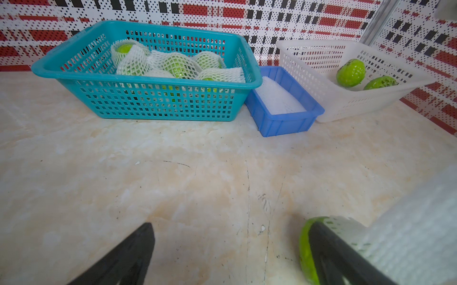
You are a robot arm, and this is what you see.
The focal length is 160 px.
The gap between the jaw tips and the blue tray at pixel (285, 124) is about 27.0 cm.
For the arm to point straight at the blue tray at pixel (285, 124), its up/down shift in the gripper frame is 3.2 cm down.
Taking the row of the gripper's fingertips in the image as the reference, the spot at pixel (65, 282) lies below it.
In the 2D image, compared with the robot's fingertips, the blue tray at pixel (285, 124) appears higher.
